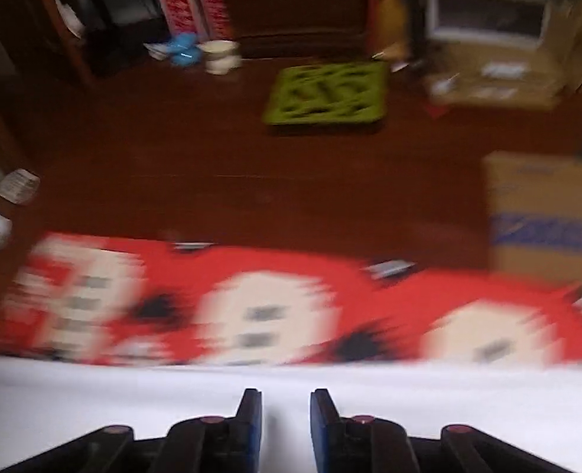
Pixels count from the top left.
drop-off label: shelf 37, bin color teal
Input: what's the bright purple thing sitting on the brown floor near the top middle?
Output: the thing near the top middle is actually green, not purple.
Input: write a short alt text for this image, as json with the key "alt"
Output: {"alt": "blurry gripper view of a white surface and a red patterned strip, with a dark brown floor and clutter behind"}
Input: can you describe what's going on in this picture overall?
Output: it's a blurry view from a gripper camera, with dark jaws at the bottom edge over a plain white surface. beyond that is a strip of red fabric or covering with cream and black shapes, then a dark reddish-brown floor. a green item and some cardboard sit further back among other clutter.
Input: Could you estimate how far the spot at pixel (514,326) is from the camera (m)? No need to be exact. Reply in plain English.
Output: It's roughly 0.22 m from the lens.
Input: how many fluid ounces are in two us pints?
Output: 32 fluid ounces
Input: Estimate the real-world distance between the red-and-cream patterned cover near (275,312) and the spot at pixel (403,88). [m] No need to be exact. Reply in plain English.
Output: Just about 1.19 m.
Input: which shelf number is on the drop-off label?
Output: the label says shelf 37.
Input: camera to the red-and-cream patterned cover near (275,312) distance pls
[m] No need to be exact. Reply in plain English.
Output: The depth is 0.26 m.
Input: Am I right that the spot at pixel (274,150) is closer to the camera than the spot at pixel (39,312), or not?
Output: no
